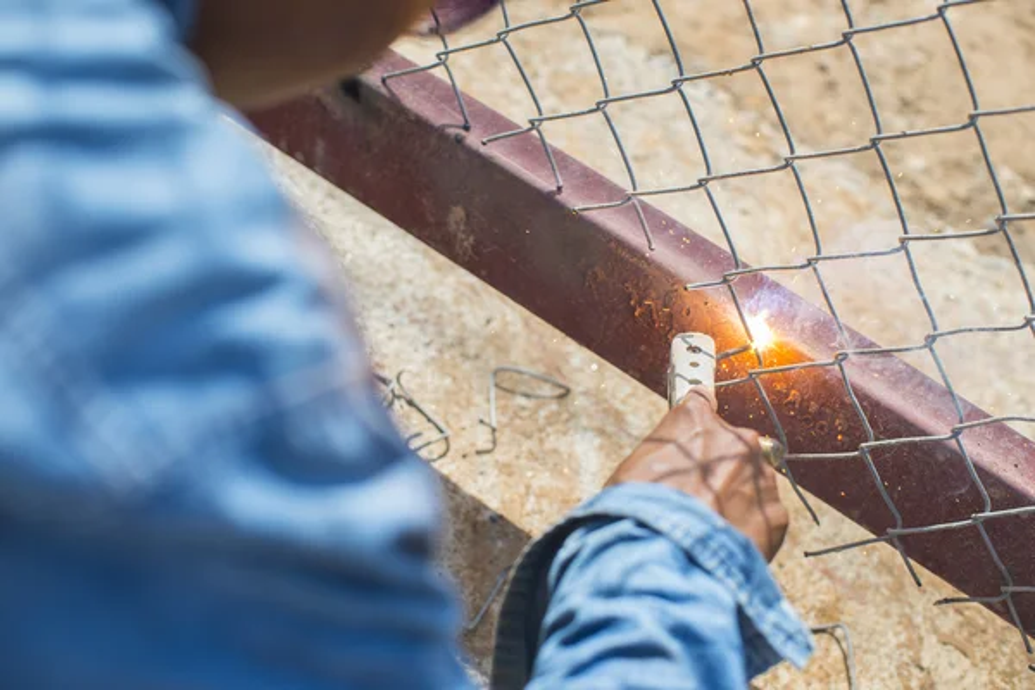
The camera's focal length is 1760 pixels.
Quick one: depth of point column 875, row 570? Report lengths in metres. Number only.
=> 1.193
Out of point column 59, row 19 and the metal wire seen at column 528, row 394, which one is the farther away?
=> metal wire seen at column 528, row 394
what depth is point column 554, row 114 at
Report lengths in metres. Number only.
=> 1.505
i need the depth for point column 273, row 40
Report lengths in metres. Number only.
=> 0.589
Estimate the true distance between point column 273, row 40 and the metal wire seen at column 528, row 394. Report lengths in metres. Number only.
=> 0.696
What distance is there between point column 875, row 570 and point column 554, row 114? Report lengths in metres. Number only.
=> 0.514
